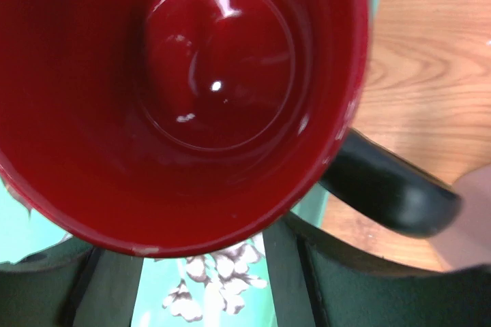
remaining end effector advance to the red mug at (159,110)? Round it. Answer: About 0.04 meters.
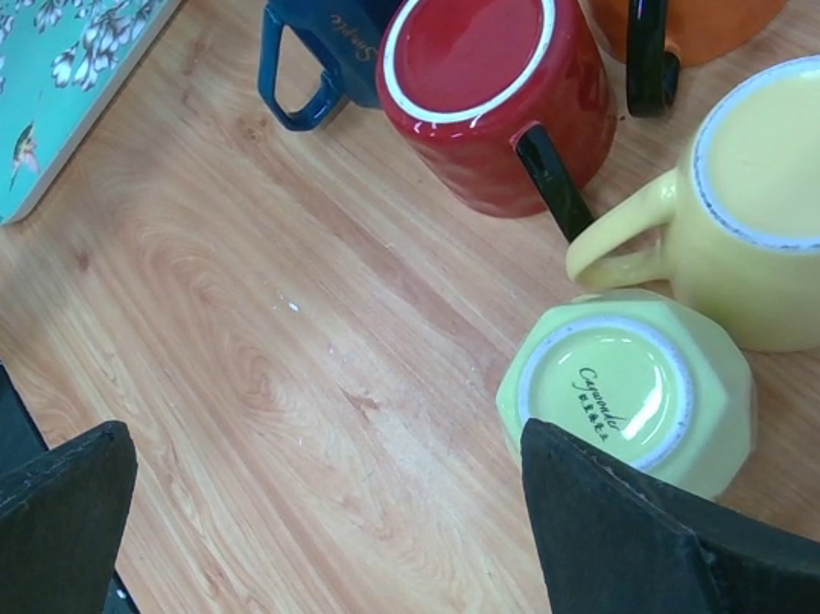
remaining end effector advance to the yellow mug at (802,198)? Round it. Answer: About 0.07 meters.
